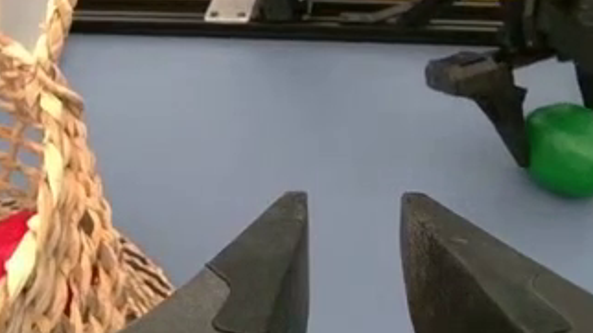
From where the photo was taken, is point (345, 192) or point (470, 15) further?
point (470, 15)

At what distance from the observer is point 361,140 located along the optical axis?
0.529 metres

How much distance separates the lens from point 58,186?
0.733 feet

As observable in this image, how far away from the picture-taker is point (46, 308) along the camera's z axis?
0.213 m

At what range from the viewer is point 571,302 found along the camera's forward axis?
0.218 feet

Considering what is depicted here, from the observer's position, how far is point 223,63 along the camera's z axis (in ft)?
2.044

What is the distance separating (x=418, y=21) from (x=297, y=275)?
59.1 cm

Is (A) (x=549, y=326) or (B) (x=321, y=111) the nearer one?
(A) (x=549, y=326)

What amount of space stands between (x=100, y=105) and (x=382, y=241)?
30.7 centimetres

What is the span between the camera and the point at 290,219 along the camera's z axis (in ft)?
0.309

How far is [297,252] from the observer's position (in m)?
0.084

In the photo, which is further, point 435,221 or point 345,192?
point 345,192

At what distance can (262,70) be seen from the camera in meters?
0.610

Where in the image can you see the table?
(511, 236)

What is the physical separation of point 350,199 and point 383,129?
93 millimetres

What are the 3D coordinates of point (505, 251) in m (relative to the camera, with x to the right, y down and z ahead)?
(0.028, 0.011, 0.082)

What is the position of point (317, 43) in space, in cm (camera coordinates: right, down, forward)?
(2.3, -13.6, 64.6)

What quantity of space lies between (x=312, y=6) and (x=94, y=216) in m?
0.469
